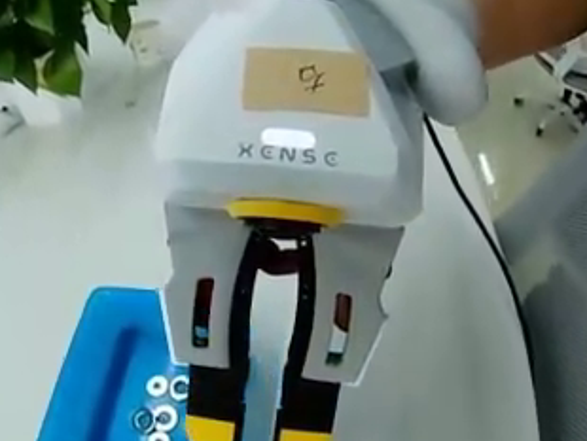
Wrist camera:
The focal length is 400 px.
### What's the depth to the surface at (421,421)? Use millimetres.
249 millimetres.

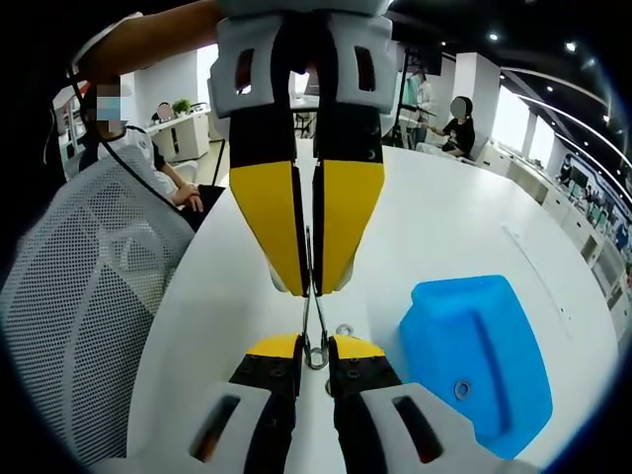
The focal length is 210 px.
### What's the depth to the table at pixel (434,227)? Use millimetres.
291 millimetres.

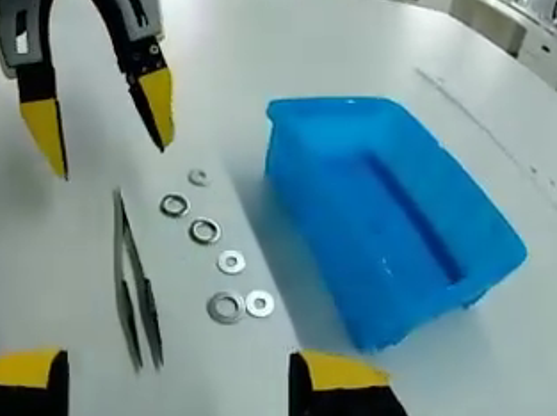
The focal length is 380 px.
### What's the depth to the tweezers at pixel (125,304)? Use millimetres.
177 millimetres.

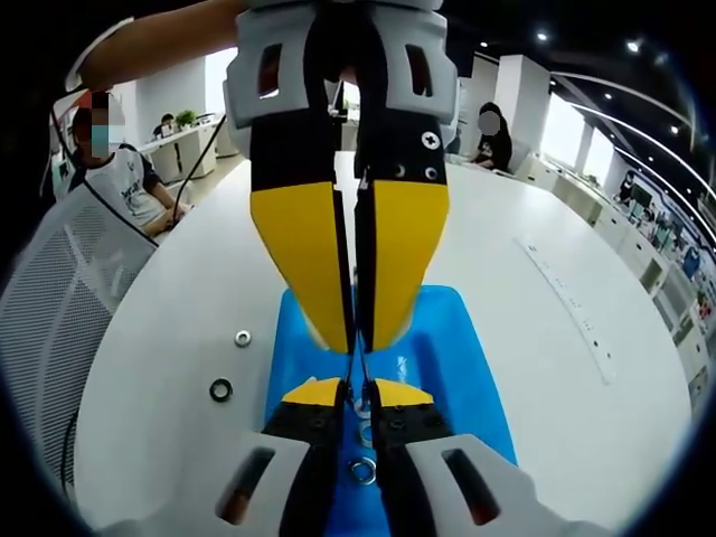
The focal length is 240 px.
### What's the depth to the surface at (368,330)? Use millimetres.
67 millimetres.

